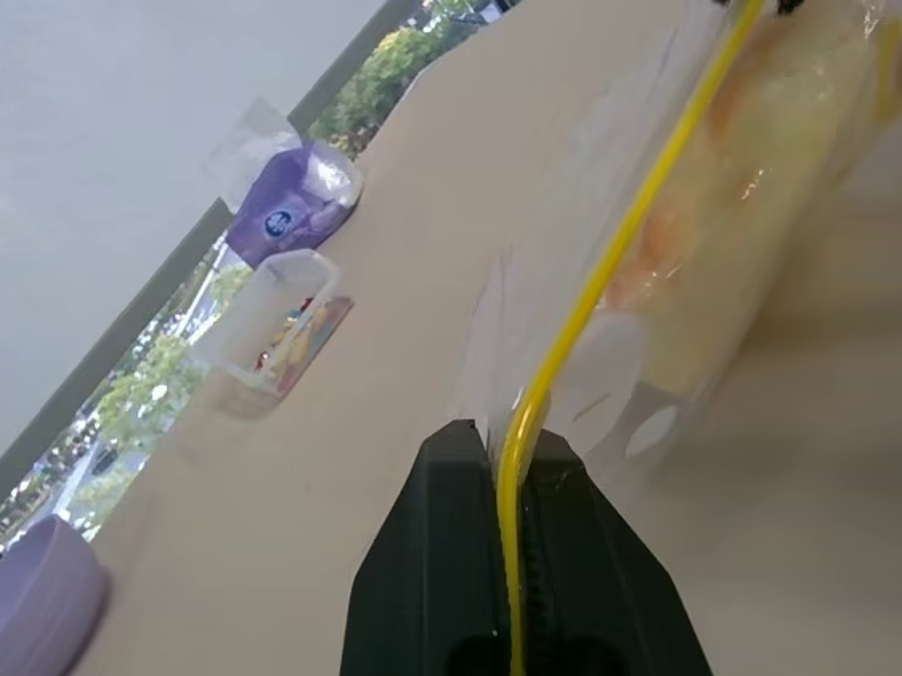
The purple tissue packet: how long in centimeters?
11.8 cm.
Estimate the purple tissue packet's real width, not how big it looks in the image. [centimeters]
7.5 cm.
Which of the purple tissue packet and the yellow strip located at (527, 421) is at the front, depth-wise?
The yellow strip.
